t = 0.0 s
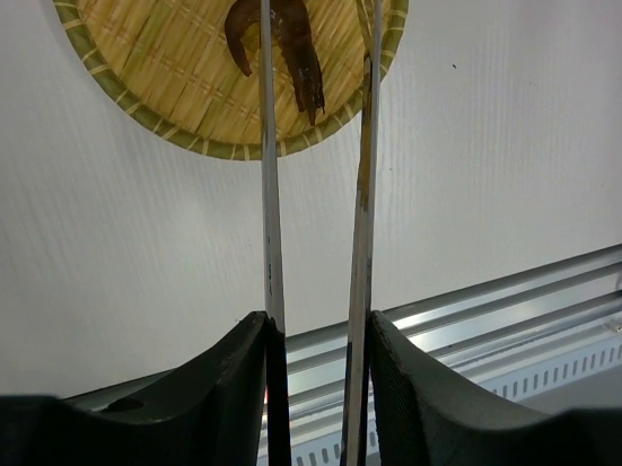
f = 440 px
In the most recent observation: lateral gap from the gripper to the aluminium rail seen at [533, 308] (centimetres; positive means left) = -18.8
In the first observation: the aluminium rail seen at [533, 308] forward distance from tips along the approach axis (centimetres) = 13.5
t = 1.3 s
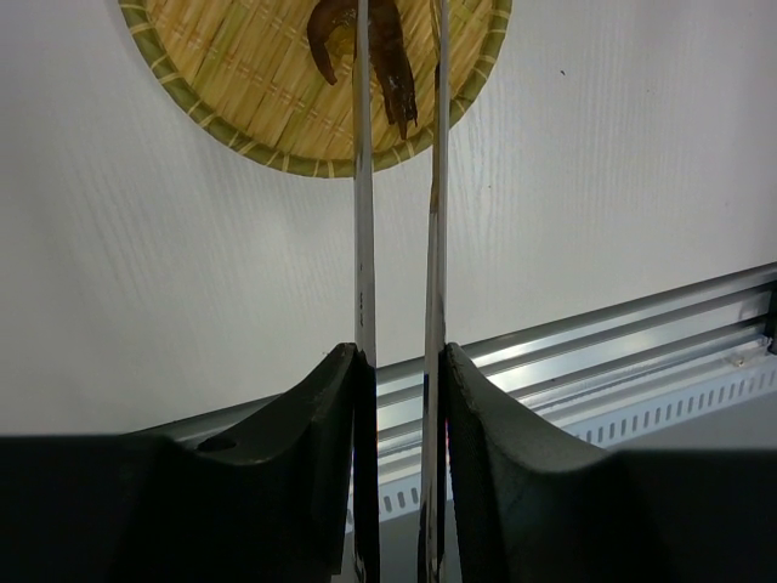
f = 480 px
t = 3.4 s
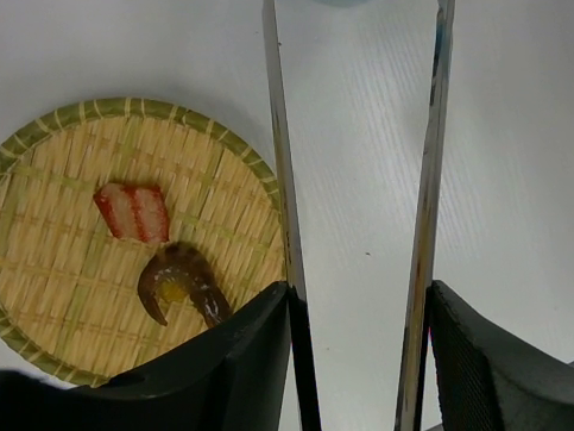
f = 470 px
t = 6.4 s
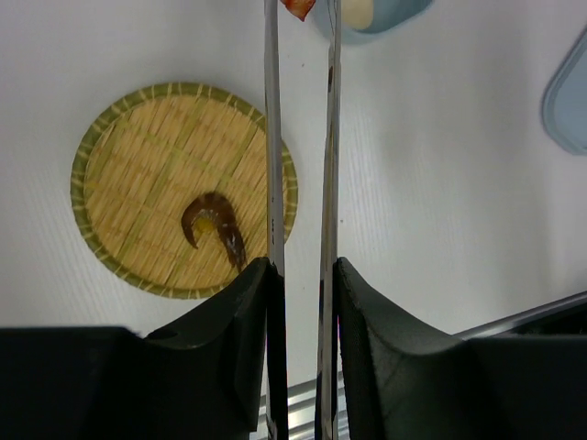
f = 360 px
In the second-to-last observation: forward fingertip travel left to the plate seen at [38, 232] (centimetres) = 8.2
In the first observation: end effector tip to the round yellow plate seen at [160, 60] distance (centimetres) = 16.6
